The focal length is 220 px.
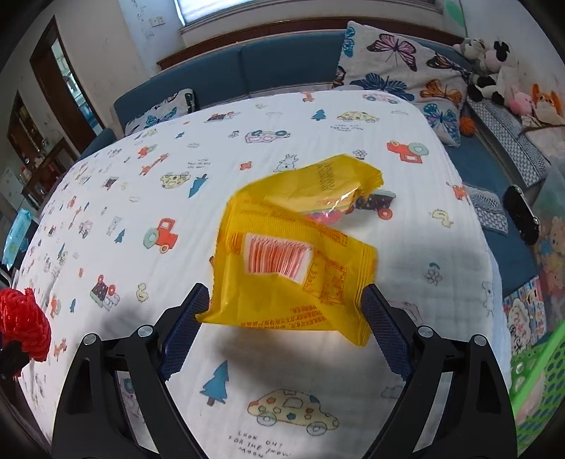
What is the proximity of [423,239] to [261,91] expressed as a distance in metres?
1.060

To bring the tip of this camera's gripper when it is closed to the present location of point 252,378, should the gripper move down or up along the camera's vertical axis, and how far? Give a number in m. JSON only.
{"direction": "down", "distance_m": 0.049}

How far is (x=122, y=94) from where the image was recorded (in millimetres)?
1057

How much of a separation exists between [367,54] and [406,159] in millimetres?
788

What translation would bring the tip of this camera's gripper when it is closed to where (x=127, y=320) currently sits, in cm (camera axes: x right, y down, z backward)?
(-13.0, 3.9, -0.3)

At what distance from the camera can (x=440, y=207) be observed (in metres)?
0.138

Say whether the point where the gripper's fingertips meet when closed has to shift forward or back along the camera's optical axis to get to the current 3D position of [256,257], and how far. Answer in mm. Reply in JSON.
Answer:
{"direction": "back", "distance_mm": 29}

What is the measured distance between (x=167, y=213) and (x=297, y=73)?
3.117ft

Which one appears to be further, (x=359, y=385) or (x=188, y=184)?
(x=188, y=184)

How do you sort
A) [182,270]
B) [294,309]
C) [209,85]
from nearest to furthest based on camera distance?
[294,309] < [182,270] < [209,85]

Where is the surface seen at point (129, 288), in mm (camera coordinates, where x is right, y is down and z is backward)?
(-135, 53, -150)

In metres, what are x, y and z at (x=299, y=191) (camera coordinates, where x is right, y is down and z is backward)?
(0.008, -0.019, -0.113)

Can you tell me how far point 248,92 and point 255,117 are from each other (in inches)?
33.89

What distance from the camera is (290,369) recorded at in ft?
0.332

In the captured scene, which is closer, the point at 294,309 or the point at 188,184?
the point at 294,309

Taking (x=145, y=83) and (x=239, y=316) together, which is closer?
(x=239, y=316)

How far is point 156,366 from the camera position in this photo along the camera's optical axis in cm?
5.3

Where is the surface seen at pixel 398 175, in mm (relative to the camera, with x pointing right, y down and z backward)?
(97, -45, -165)

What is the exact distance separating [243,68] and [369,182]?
106.7cm

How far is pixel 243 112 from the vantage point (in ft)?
0.931

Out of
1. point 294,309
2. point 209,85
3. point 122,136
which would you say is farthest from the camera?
point 122,136

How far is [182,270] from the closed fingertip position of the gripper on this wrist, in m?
0.081

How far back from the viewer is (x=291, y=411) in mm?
86

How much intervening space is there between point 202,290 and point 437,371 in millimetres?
108

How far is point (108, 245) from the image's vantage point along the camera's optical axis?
0.611 feet

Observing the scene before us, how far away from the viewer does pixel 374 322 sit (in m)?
0.089

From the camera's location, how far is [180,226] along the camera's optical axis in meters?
0.177
